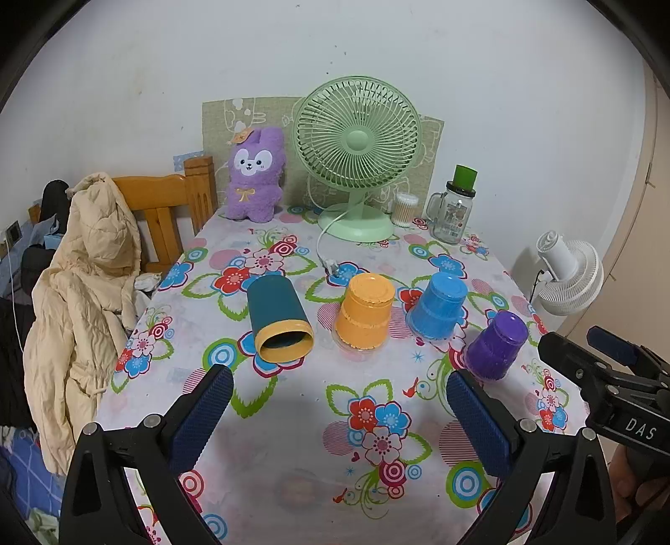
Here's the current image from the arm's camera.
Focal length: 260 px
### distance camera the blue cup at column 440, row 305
12.0 inches

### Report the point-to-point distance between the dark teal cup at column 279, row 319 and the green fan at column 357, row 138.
11.8 inches

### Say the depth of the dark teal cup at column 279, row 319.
10.7 inches

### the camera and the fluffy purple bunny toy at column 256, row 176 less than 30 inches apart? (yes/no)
Yes

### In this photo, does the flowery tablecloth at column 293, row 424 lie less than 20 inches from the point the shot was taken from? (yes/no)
Yes

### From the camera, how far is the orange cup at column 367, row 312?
11.0 inches

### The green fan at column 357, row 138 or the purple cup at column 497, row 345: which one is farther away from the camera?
The green fan

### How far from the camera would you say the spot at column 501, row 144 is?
21.0 inches

